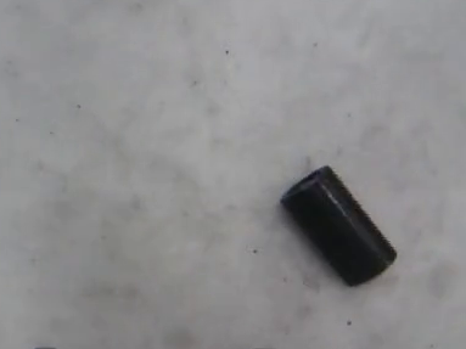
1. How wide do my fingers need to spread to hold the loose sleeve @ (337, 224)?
18 millimeters
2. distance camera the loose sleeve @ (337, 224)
175 millimeters
